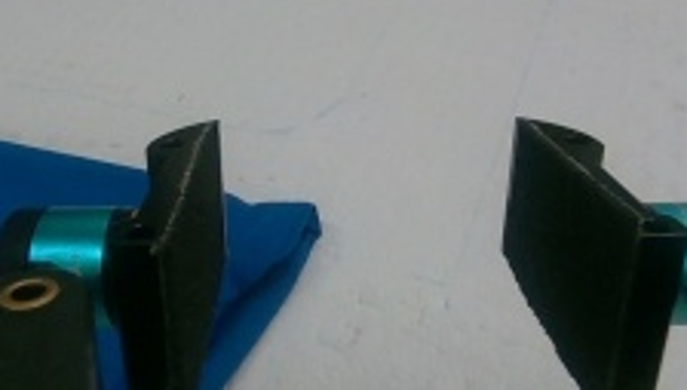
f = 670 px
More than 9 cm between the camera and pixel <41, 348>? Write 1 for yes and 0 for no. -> 0
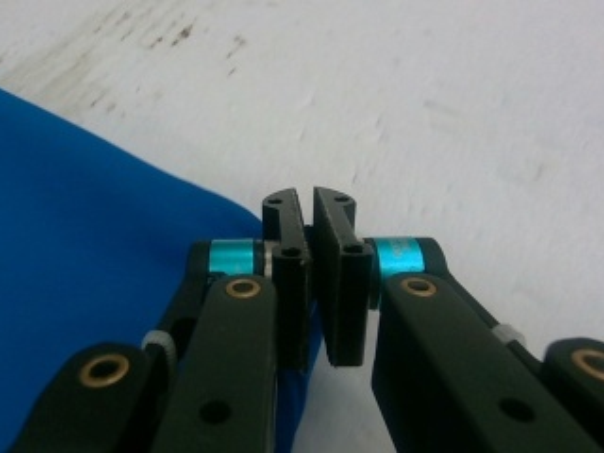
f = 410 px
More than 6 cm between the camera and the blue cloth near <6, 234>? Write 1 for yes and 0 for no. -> 1
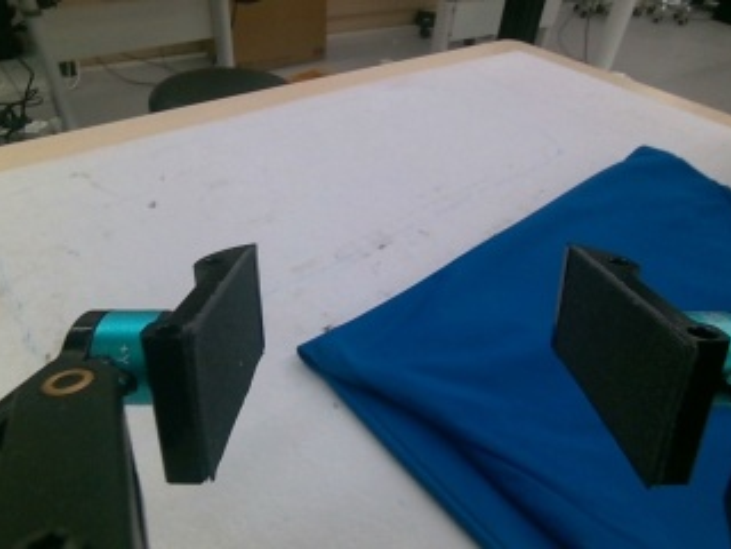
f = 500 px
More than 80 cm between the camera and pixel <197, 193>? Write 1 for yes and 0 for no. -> 0
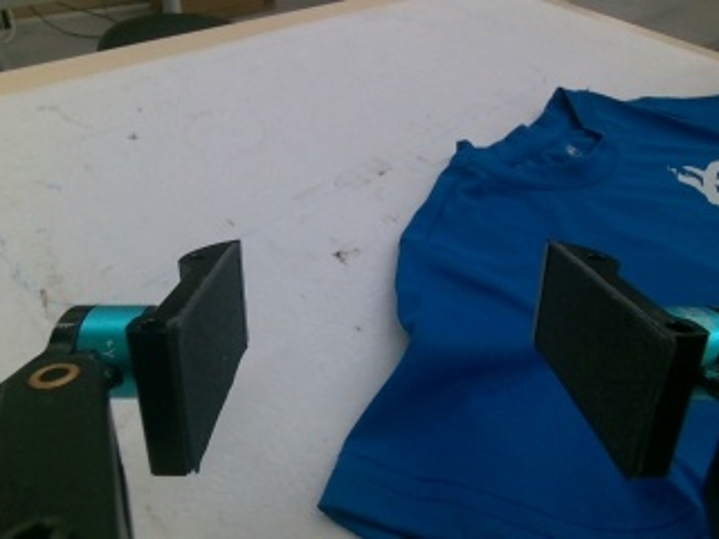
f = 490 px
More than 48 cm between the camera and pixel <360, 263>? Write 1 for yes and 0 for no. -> 0
